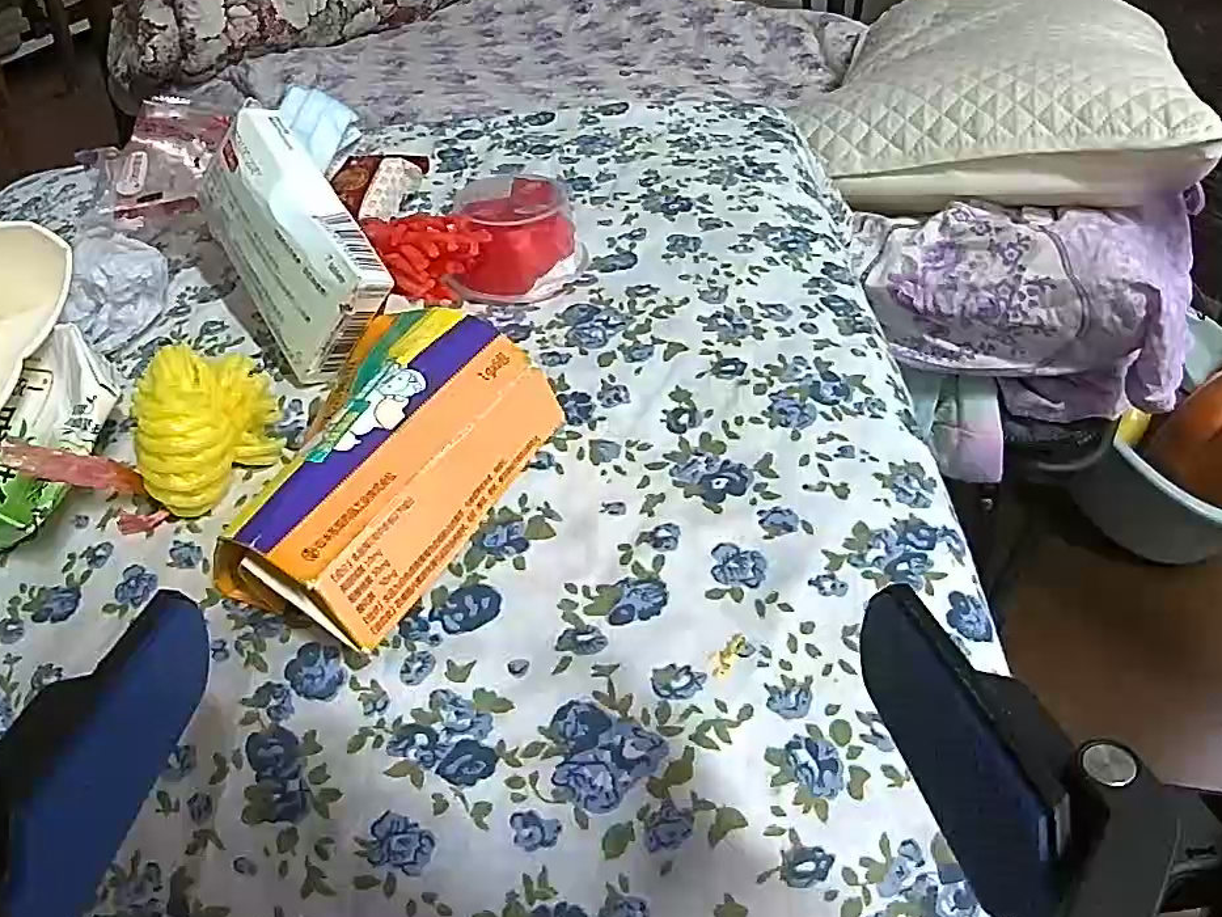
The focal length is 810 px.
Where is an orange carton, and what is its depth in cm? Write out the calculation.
Location: (438, 414)
Endpoints: (313, 424), (465, 543)
Size in pixels = √((465 - 313)² + (543 - 424)²) = 193 px
True size ≈ 4.8 cm
Depth = focal length × true size / size in pixels = 810 × 4.8 / 193 = 20.1 cm
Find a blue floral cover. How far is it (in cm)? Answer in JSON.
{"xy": [590, 875], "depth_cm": 13.9}
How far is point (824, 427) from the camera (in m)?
0.23
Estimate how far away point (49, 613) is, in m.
0.19
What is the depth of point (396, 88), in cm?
94.5
